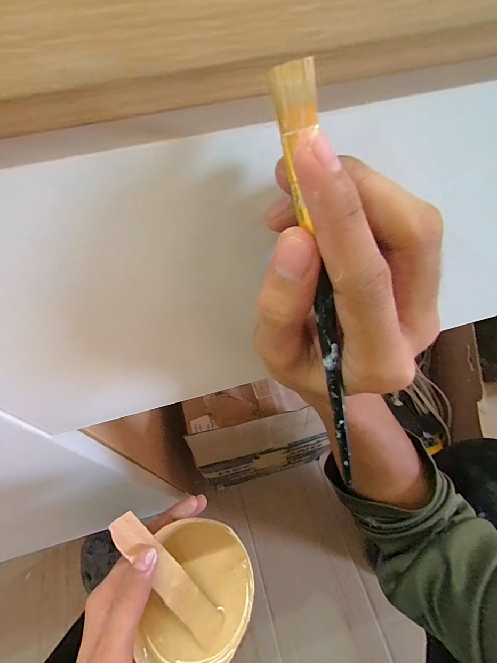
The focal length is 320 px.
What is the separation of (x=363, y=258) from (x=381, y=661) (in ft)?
2.72

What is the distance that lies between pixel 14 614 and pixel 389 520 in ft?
2.73

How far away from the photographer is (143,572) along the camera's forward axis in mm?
206

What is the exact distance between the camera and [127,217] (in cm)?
12.6

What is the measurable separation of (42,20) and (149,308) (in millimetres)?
115

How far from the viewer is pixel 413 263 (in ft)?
0.35

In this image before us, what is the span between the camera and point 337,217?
9.0 cm

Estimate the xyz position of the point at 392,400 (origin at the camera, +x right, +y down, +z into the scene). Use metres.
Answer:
(0.334, 0.158, 0.746)

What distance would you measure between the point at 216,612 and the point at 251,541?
1.791 ft

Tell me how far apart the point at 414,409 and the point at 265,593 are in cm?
49.7

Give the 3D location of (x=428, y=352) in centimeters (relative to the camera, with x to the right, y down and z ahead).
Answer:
(46.6, 5.3, 83.4)

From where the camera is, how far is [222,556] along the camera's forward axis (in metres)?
0.25

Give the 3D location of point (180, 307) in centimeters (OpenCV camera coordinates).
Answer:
(-3.7, -1.3, 17.3)

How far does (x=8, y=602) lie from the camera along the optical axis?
0.67 metres

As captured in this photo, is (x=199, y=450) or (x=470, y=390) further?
(x=470, y=390)

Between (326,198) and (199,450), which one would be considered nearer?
(326,198)

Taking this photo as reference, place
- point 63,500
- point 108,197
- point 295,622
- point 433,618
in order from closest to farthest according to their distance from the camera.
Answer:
point 108,197
point 433,618
point 295,622
point 63,500

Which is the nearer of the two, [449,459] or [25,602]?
[449,459]

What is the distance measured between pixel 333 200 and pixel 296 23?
44 millimetres

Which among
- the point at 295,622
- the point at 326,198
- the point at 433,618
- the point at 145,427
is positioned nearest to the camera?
the point at 326,198

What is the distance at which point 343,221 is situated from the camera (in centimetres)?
9.0

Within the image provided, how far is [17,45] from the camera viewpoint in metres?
0.07

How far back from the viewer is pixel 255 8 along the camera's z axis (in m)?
0.08
